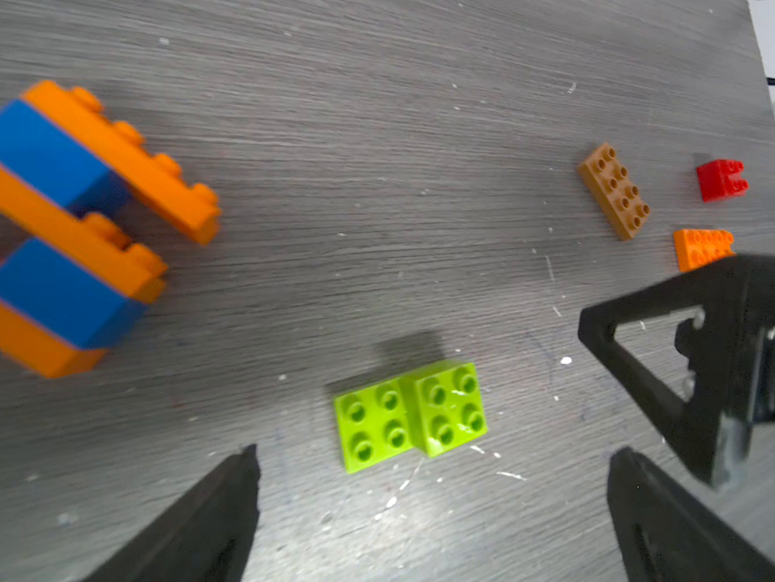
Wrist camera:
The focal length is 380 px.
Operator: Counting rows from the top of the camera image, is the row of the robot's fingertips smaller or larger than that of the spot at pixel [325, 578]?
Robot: smaller
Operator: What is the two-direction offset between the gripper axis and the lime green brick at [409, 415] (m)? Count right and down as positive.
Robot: -0.007, 0.051
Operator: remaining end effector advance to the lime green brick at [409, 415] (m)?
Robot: 0.066
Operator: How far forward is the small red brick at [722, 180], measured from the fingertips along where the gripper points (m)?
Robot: 0.266
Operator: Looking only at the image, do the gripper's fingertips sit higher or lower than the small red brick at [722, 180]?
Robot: lower
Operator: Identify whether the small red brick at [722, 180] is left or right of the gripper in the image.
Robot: right
